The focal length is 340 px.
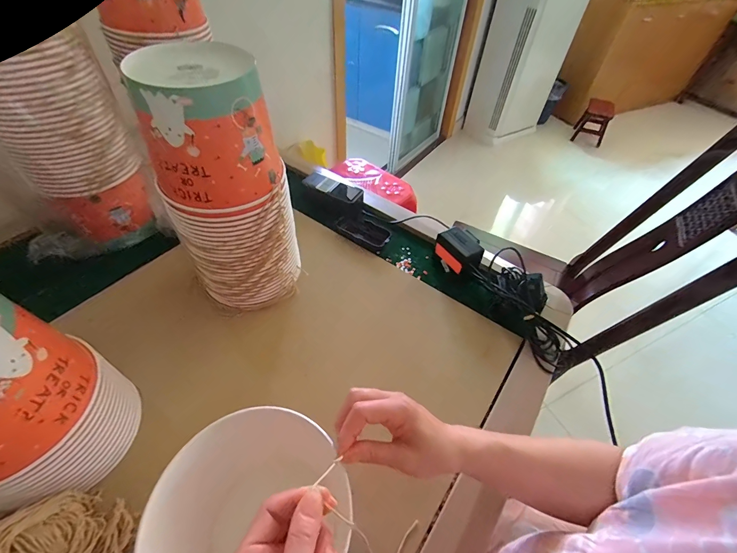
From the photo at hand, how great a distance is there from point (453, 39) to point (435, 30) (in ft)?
1.250

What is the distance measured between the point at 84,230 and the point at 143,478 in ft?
1.364

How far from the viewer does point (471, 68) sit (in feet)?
7.963

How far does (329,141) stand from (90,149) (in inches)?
40.72

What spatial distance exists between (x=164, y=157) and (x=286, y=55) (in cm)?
108.6

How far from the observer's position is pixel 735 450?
24.0 cm

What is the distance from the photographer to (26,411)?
0.294 m

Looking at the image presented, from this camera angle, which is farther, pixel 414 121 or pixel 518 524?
pixel 414 121

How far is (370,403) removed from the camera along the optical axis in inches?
11.87

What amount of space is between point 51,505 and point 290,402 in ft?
1.085

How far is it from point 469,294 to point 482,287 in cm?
2.8

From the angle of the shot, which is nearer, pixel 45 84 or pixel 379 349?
pixel 45 84

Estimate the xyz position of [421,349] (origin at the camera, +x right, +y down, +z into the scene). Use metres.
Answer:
(0.094, 0.129, 0.601)

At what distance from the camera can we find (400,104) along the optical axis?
207.9 centimetres

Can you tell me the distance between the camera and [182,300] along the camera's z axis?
1.851ft

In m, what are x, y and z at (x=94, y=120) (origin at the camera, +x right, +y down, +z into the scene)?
(-0.397, -0.225, 0.491)

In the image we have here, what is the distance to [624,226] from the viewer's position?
1.006 meters

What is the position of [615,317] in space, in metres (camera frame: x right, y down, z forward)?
(0.646, 0.108, 0.887)

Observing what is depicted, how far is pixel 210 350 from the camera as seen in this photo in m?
0.583

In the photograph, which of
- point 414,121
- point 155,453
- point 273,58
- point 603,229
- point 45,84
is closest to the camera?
point 45,84

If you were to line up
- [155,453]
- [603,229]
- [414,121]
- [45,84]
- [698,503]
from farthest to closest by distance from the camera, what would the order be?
[414,121]
[603,229]
[155,453]
[45,84]
[698,503]

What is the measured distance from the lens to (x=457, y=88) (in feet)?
7.903

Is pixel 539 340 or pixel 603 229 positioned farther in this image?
pixel 603 229
